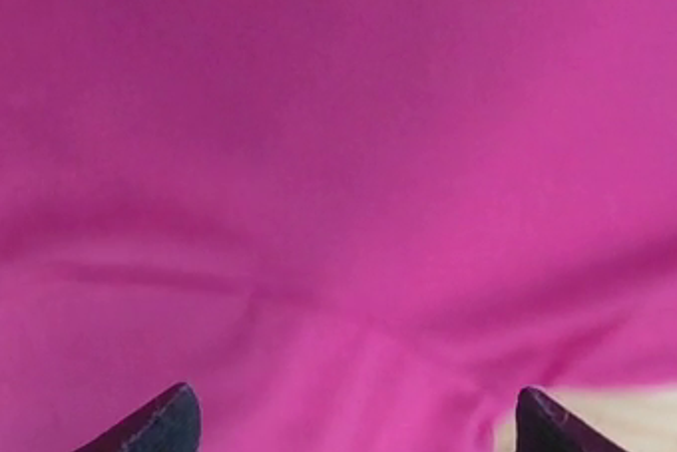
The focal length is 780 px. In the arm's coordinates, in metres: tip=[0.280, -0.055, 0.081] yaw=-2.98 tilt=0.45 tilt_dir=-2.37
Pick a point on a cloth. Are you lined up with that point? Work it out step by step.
Cloth: pixel (367, 126)
Spot straight below the gripper: (252, 228)
Gap right in the picture ~ 0.031 m
Gap up in the picture ~ 0.025 m
Picture right, in the arm's axes = (cos(yaw), sin(yaw)) = (cos(-2.98), sin(-2.98)) = (-0.987, -0.161)
Picture up, in the arm's axes = (-sin(yaw), cos(yaw)) = (0.161, -0.987)
Move = gap right * picture right + gap up * picture up = 0.031 * (-0.987, -0.161) + 0.025 * (0.161, -0.987) = (-0.027, -0.030) m
New position = tip + move = (0.280, -0.055) + (-0.027, -0.030) = (0.253, -0.085) m
Distance to move = sqrt((-0.027)**2 + (-0.030)**2) = 0.040 m
Lined up (within 0.02 m)? 0.040 >= 0.02, so no
